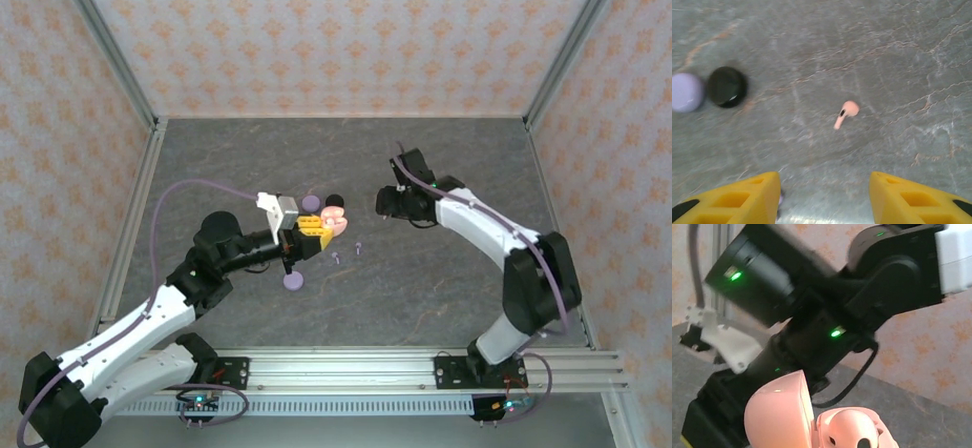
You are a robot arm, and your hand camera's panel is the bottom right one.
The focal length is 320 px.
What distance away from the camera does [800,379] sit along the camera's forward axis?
96 mm

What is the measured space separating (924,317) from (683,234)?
0.563m

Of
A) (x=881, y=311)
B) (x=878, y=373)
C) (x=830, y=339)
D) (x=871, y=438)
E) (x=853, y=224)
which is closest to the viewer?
(x=871, y=438)

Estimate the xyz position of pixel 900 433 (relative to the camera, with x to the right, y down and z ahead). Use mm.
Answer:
(143, 179, 567)

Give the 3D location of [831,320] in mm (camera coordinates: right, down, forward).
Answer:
(8, -12, 247)

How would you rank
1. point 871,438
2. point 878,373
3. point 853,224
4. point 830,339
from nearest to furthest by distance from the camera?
point 871,438, point 830,339, point 853,224, point 878,373

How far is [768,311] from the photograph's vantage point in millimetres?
247

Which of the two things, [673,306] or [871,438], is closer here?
[871,438]

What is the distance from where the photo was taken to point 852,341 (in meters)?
0.253

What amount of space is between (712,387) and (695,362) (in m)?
0.416

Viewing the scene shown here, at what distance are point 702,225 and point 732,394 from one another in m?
0.643

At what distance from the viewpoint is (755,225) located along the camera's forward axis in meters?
0.233

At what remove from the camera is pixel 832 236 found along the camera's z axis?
2.433 feet

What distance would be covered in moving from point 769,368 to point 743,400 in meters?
0.035

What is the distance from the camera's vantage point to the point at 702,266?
0.843 meters

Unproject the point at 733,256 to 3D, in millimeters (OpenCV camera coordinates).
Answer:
(-59, -54, 234)

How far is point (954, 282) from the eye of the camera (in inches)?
9.11

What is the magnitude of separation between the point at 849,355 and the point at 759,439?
2.384 ft

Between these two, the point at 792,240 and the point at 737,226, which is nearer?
the point at 792,240

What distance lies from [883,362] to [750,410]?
708 millimetres

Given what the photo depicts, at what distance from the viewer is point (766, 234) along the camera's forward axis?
0.235 metres

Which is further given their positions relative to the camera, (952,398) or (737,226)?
(737,226)

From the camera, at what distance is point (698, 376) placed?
62.2cm
